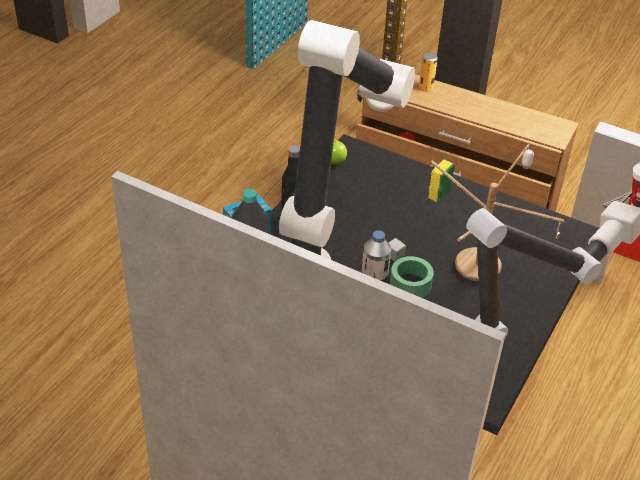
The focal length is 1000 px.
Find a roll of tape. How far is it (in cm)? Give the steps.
Pixel: (414, 269)
Edges: (392, 266), (431, 282)
Size in the image = √((431 − 392)² + (282 − 266)²) = 42 px
Physical size ≈ 10.6 cm
Distance = focal length × physical size ÷ size in the image = 1000 × 10.6 ÷ 42 = 252.4 cm
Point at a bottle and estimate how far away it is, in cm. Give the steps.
Pixel: (377, 257)
Edges: (363, 254), (389, 257)
Size in the image = √((389 − 363)² + (257 − 254)²) = 26 px
Physical size ≈ 6.5 cm
Distance = focal length × physical size ÷ size in the image = 1000 × 6.5 ÷ 26 = 250.0 cm
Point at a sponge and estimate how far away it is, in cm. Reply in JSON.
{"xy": [441, 182], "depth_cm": 245.5}
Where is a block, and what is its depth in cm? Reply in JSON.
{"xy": [397, 249], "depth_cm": 251.9}
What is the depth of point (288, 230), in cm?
236.9
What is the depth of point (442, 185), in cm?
246.6
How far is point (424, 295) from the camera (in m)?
2.45
